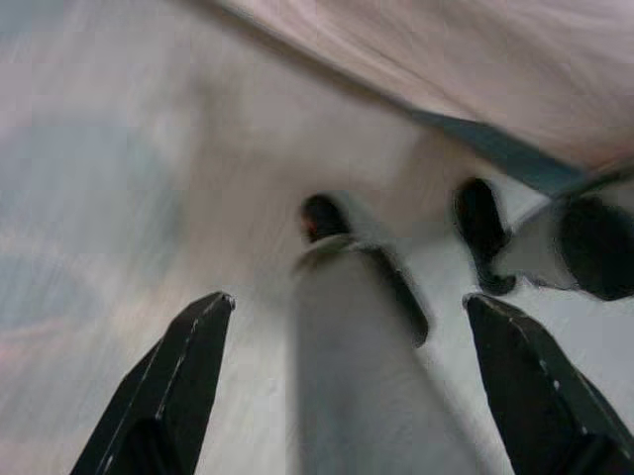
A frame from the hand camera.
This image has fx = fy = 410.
How much deeper does point x=171, y=265 sit in the image than point x=186, y=340?
Around 53.9 cm deeper.
Which is closer to the camera if you compare point x=562, y=379 and point x=119, y=142?
It's point x=562, y=379.
Please verify whether the lens is less than 35 cm from point x=207, y=236. Reply YES or NO.
NO
What's the distance to point x=153, y=139 from the camera position?
About 61.8 cm.
Measure how far point x=119, y=142 and point x=186, y=340 are from each other.
I'd say 63.1 cm.
How far do you reckon point x=562, y=379 is from point x=207, y=236?
roughly 58.3 cm
